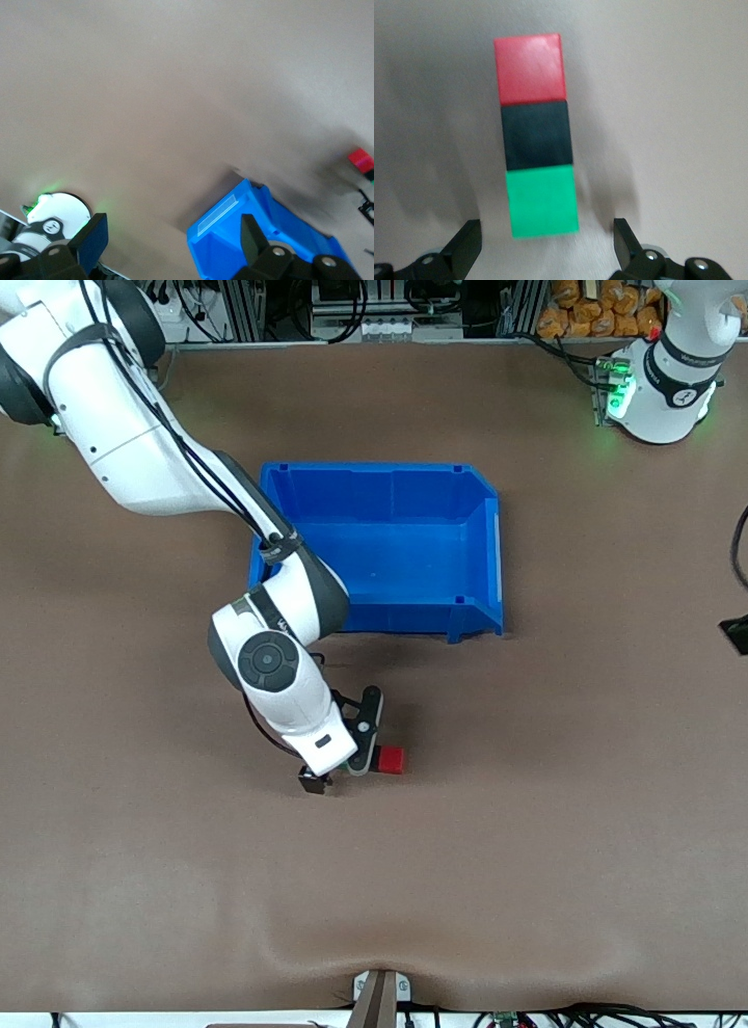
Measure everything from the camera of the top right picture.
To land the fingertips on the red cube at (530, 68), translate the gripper 1 cm to the left, 10 cm up and 4 cm back.
